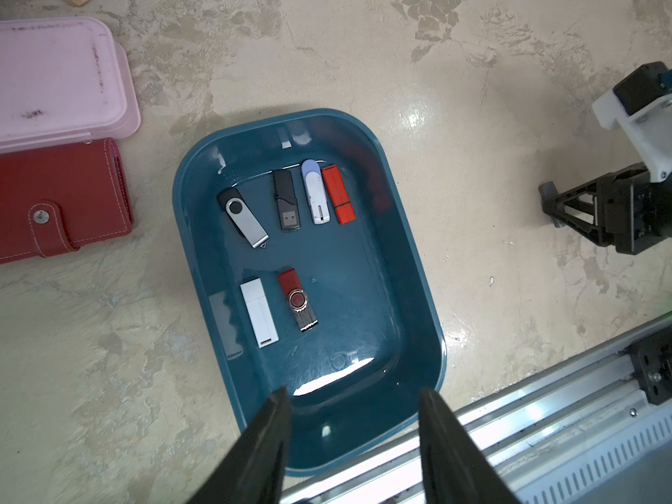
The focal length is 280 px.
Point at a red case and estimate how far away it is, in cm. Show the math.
Pixel: (32, 205)
Endpoints: (35, 149), (53, 255)
Size in pixels = sqrt((53 - 35)^2 + (255 - 149)^2) = 108 px
Real size ≈ 7.9 cm
Distance = focal length * real size / size in pixels = 280 * 7.9 / 108 = 20.5 cm
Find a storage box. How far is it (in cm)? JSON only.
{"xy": [359, 270], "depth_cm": 28.3}
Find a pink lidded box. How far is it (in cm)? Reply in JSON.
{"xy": [40, 79], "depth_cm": 21.5}
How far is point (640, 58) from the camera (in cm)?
41.9
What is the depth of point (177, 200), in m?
0.194
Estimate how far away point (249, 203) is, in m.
0.265
